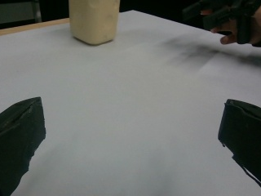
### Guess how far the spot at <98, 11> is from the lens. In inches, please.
It's about 12.8 in away.

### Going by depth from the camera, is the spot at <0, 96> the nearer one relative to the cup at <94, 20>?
Yep

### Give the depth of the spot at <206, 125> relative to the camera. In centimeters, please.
Close to 22.8 cm.

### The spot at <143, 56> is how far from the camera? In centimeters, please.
36.1 cm.

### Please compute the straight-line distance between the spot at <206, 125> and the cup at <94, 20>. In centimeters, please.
About 26.6 cm apart.

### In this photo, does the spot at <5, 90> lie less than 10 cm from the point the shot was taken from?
Nope

